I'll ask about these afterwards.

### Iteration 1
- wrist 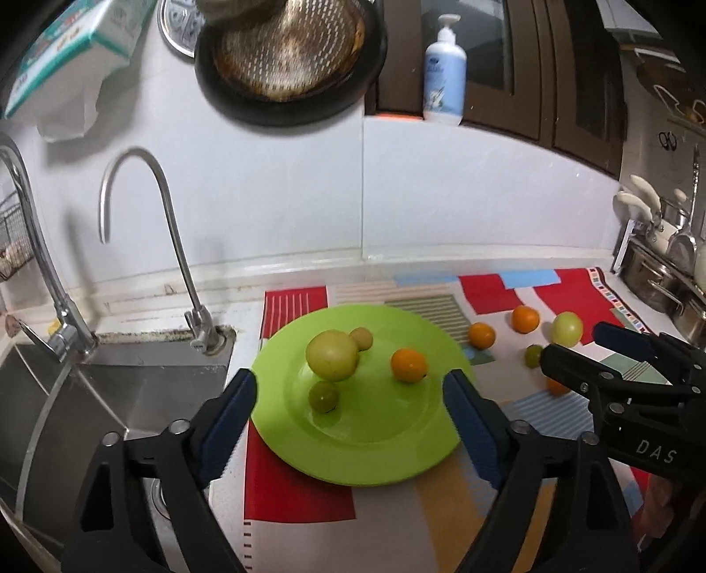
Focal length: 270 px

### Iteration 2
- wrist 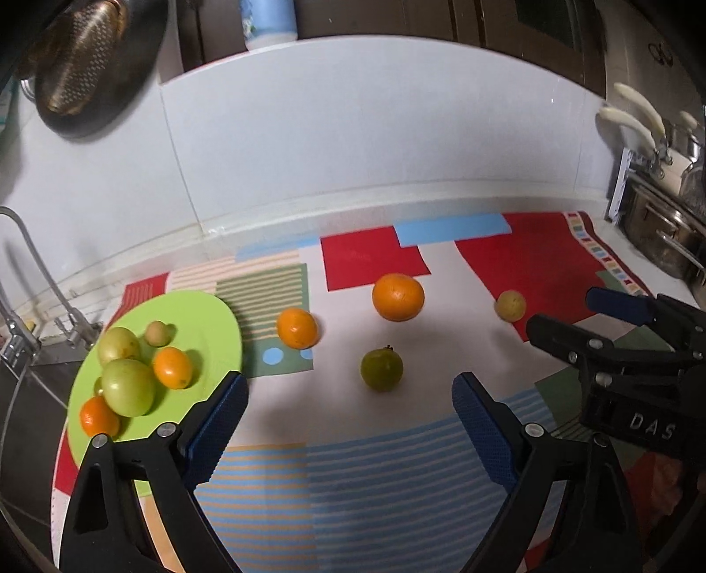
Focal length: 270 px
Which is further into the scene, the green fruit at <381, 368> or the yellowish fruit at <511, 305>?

My answer is the yellowish fruit.

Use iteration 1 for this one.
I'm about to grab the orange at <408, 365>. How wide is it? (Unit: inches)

It's about 1.4 inches across.

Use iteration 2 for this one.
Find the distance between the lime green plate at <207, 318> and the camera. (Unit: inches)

About 8.9 inches from the camera.

